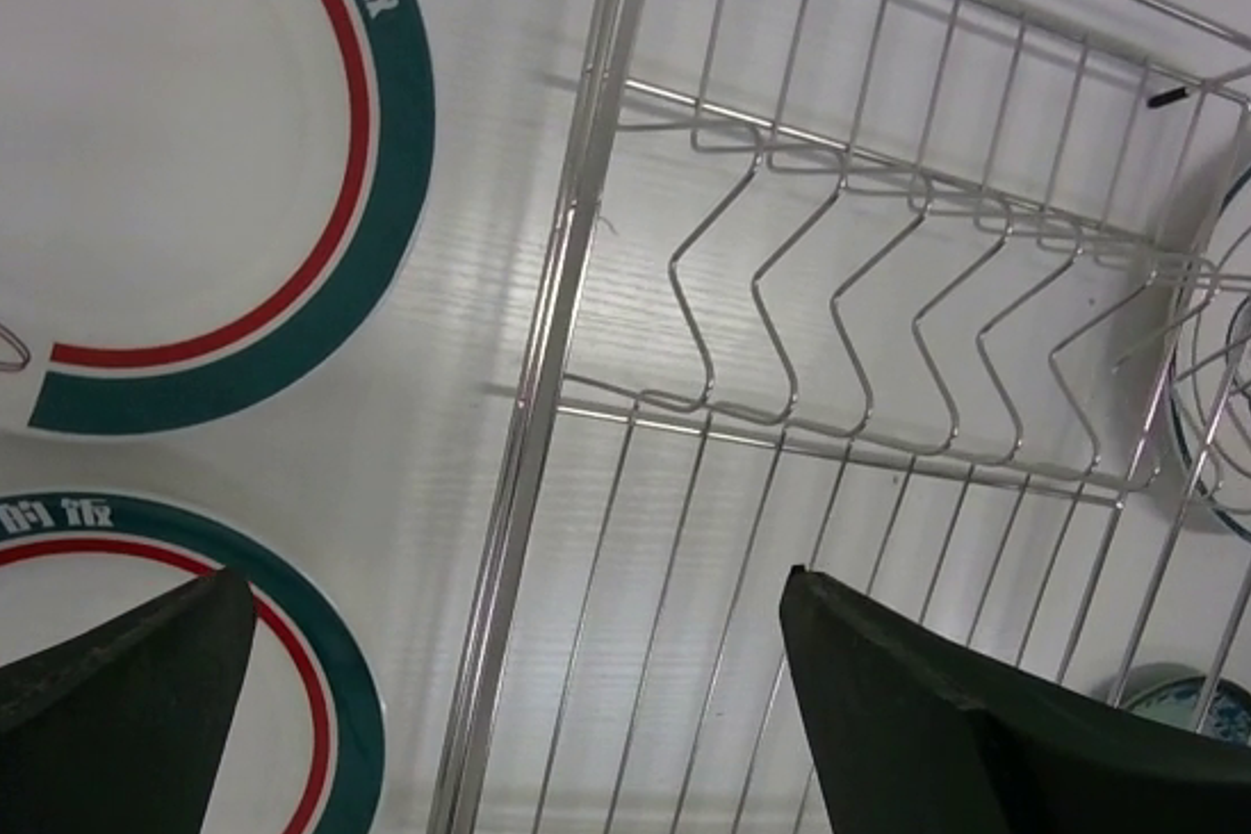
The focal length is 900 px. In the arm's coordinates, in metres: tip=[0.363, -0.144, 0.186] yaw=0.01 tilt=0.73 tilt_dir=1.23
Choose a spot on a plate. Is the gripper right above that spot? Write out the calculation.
Plate: at (126, 158)
Where the gripper would land: (383, 432)
Gap right in the image: about -0.075 m
Gap up in the image: about 0.091 m
Image right, in the arm's axes = (cos(yaw), sin(yaw)) = (cos(0.01), sin(0.01)) = (1.000, 0.010)
Image up, in the arm's axes = (-sin(yaw), cos(yaw)) = (-0.010, 1.000)
Move = gap right * image right + gap up * image up = -0.075 * (1.000, 0.010) + 0.091 * (-0.010, 1.000) = (-0.076, 0.090) m
Target = tip + move = (0.363, -0.144) + (-0.076, 0.090) = (0.287, -0.054) m
Length of the move = sqrt((-0.076)^2 + 0.090^2) = 0.118 m
Lined up (within 0.02 m)? 0.118 >= 0.02, so no
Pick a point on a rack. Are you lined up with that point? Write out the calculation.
Rack: at (887, 276)
Where the gripper would land: (383, 432)
Gap right in the image: about 0.201 m
Gap up in the image: about 0.054 m
Image right, in the arm's axes = (cos(yaw), sin(yaw)) = (cos(0.01), sin(0.01)) = (1.000, 0.010)
Image up, in the arm's axes = (-sin(yaw), cos(yaw)) = (-0.010, 1.000)
Move = gap right * image right + gap up * image up = 0.201 * (1.000, 0.010) + 0.054 * (-0.010, 1.000) = (0.200, 0.056) m
Target = tip + move = (0.363, -0.144) + (0.200, 0.056) = (0.563, -0.088) m
Length of the move = sqrt(0.200^2 + 0.056^2) = 0.208 m
Lined up (within 0.02 m)? 0.208 >= 0.02, so no
